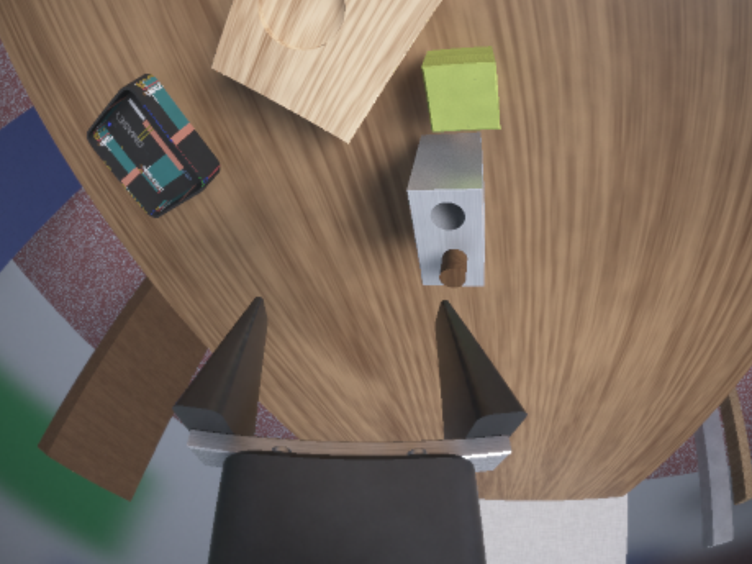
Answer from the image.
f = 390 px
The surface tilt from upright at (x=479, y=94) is 90 degrees.
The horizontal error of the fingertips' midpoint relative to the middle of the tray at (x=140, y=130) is 19 cm.
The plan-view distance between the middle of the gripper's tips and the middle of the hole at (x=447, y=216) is 3 cm.
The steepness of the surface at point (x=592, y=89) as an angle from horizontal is 0 degrees.
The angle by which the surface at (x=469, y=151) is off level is 90 degrees.
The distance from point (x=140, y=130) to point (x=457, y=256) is 24 cm.
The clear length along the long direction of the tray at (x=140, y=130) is 9 cm.
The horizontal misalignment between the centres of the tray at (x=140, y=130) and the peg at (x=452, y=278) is 22 cm.
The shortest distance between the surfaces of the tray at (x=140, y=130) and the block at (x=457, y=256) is 14 cm.
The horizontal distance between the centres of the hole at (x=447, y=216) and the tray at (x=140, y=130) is 21 cm.
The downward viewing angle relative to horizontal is 40 degrees.
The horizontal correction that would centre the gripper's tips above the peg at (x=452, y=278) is 4 cm.
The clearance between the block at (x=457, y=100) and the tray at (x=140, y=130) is 16 cm.
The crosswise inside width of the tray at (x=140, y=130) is 8 cm.
